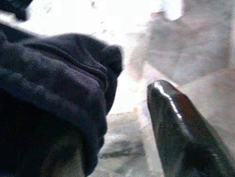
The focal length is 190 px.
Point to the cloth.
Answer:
(26,93)

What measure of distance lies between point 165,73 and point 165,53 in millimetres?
90

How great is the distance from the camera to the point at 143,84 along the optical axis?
0.76 metres

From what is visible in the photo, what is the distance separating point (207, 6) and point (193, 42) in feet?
0.63

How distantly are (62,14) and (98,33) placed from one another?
0.929ft

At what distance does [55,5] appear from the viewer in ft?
3.47

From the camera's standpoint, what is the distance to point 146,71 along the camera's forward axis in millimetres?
777

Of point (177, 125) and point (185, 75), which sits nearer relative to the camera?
point (177, 125)

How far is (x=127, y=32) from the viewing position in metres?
0.86

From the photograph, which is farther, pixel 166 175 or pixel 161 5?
pixel 161 5

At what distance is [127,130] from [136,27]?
46.5 centimetres

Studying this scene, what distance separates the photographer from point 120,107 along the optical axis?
74.4 centimetres

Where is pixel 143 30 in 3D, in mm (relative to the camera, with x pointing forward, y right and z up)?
(852, 115, 264)

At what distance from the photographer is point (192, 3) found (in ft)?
2.80

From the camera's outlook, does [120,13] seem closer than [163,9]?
No

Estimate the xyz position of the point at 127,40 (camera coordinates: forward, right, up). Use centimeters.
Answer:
(85.0, 4.3, 21.5)

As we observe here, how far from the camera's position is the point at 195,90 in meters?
0.72

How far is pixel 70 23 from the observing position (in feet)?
3.20
